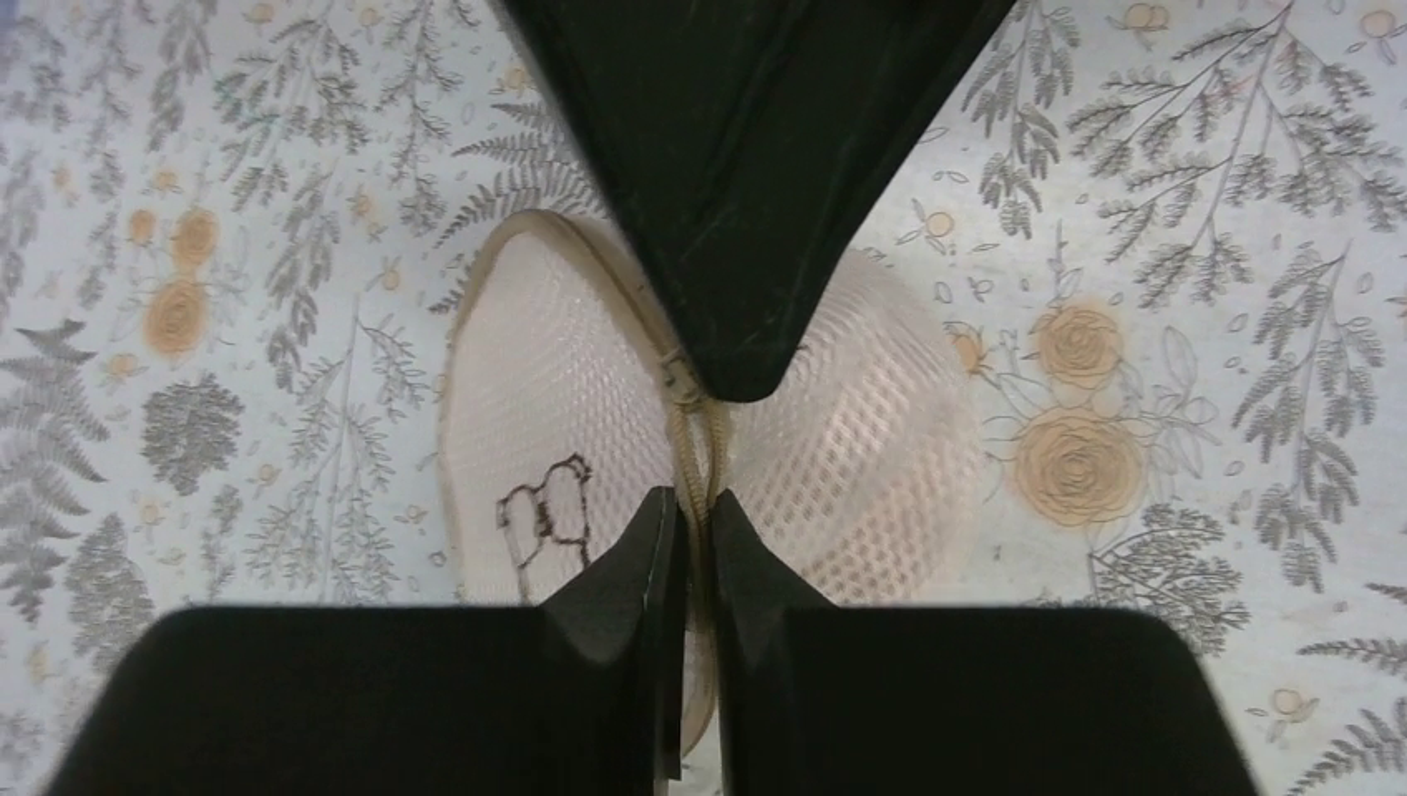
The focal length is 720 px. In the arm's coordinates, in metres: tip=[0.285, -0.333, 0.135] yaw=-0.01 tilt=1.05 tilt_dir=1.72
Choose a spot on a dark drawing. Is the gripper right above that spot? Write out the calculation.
Dark drawing: at (1326, 349)
Going straight down, the gripper lands at: (788, 505)
Gap right in the picture ≈ 0.174 m
Gap up in the picture ≈ 0.049 m
Picture right, in the arm's axes = (cos(yaw), sin(yaw)) = (cos(-0.01), sin(-0.01)) = (1.000, -0.010)
Picture up, in the arm's axes = (-sin(yaw), cos(yaw)) = (0.010, 1.000)
Move = gap right · picture right + gap up · picture up = 0.174 · (1.000, -0.010) + 0.049 · (0.010, 1.000) = (0.174, 0.047) m
Goal = tip + move = (0.285, -0.333) + (0.174, 0.047) = (0.459, -0.286) m
Length of the move = √(0.174² + 0.047²) = 0.180 m
Lined up (within 0.02 m)? 0.180 ≥ 0.02, so no
